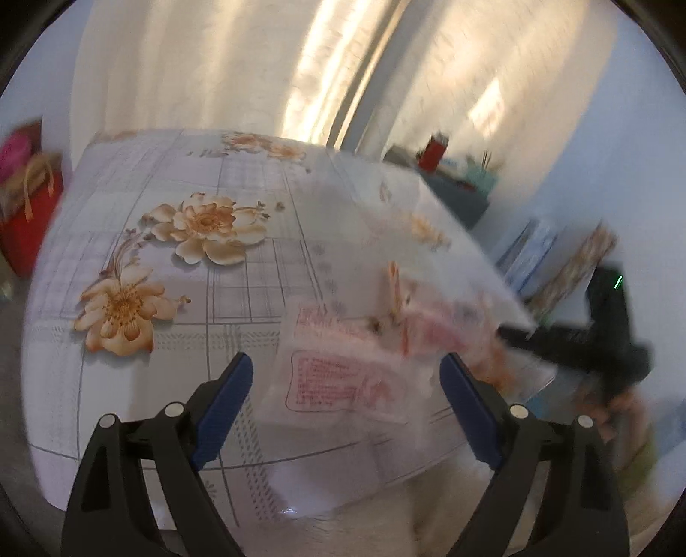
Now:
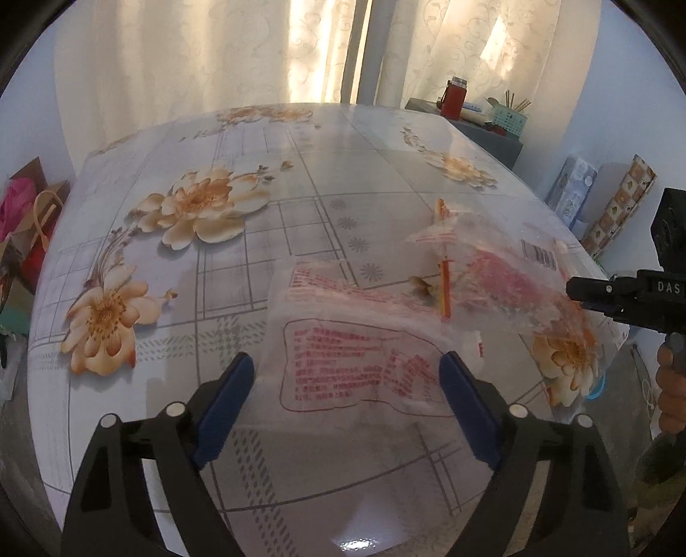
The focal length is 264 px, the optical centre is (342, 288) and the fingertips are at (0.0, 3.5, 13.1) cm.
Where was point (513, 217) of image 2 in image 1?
[456, 277]
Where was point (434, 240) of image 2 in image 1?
[390, 291]
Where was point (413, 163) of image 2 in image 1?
[383, 219]
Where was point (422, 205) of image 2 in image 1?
[384, 259]
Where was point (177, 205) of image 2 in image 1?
[188, 222]
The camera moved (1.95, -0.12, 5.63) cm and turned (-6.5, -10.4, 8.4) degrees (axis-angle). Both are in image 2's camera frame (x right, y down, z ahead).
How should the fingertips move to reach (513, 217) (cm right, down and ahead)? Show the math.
In image 1: (456, 277)
Lens distortion: too large to triangulate
Depth ≈ 24.9 cm
Right of the camera ≈ 19.6 cm
Down from the camera ≈ -8.1 cm
Offset = (right, down, depth) - fingertips = (19.6, -8.1, 24.9) - (0.0, 3.5, 13.1) = (19.6, -11.6, 11.8) cm
Between the fingers? no
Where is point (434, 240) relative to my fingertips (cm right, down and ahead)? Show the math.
In image 1: (390, 291)
Lens distortion: small
Without the rotation = (390, 291) rotated by (6.5, 10.4, -8.4) degrees = (440, 249)
Parallax in y = 249 - 240 = 9 px, too small to triangulate
Depth ≈ 18.9 cm
Right of the camera ≈ 7.0 cm
Down from the camera ≈ -3.7 cm
Offset = (right, down, depth) - fingertips = (7.0, -3.7, 18.9) - (0.0, 3.5, 13.1) = (7.0, -7.2, 5.8) cm
Between the fingers? no
